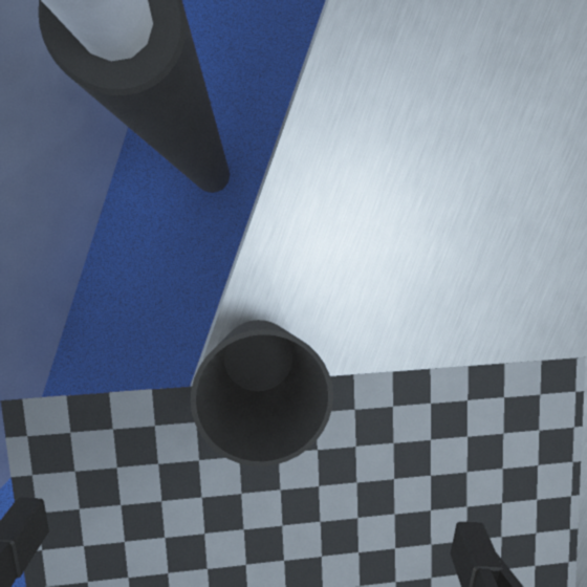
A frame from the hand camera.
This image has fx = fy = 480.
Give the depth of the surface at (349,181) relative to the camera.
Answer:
34.7 cm
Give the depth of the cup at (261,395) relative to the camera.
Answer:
35.1 cm
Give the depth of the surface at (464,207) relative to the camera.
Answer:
35.8 cm
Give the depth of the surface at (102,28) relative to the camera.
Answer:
25.4 cm
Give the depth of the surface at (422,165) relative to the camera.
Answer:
35.1 cm
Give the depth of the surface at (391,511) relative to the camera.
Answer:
38.7 cm
